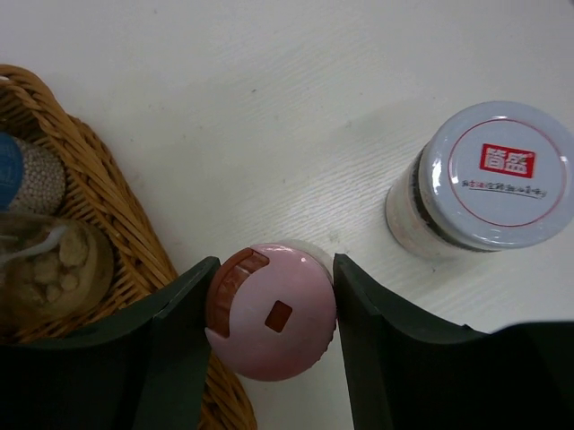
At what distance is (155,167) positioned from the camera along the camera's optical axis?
0.255m

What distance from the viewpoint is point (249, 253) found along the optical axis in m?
0.122

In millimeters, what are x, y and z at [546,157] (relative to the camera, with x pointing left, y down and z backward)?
(-102, -24, -138)

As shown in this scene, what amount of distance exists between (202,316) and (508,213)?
12.1 centimetres

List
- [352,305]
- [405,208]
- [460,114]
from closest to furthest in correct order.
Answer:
1. [352,305]
2. [460,114]
3. [405,208]

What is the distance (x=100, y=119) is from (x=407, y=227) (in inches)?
9.25

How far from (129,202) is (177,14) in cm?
15.8

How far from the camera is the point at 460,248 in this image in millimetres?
159

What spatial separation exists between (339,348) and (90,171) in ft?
0.597

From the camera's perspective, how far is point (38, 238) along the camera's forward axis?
0.180 metres

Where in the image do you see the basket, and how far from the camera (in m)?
[101,209], 0.191 m

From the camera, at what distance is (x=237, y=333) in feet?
0.377

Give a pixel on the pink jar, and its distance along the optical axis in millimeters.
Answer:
[273,323], 114 millimeters

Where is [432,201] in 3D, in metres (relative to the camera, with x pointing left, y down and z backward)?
(-0.059, -0.007, -0.145)

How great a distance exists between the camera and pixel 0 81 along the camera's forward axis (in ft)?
0.680

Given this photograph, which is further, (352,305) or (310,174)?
(310,174)

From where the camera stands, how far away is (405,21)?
257mm

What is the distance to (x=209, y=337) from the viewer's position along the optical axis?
0.116 meters

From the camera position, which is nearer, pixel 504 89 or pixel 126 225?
pixel 126 225
